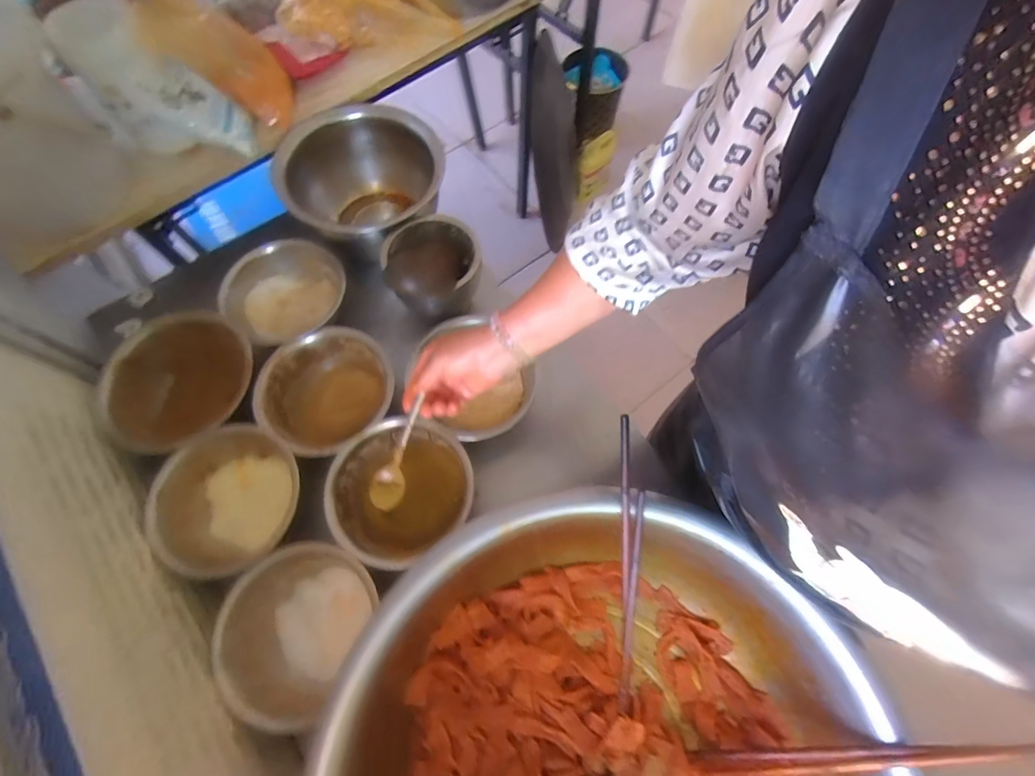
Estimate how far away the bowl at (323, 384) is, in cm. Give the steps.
Edge pixels: (252, 392), (393, 391)
Actual span ≈ 21.2 cm
Span in pixels = √((393 − 252)² + (392 − 391)²) = 141 px
Focal length ≈ 450 px
Distance from the camera = focal length × actual span ÷ span in pixels = 450 × 21.2 ÷ 141 = 67.7 cm
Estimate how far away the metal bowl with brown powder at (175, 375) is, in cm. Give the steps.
Edge pixels: (97, 383), (249, 383)
Actual span ≈ 23.5 cm
Span in pixels = 249 − 97 = 152 px
Distance from the camera = focal length × actual span ÷ span in pixels = 450 × 23.5 ÷ 152 = 69.6 cm
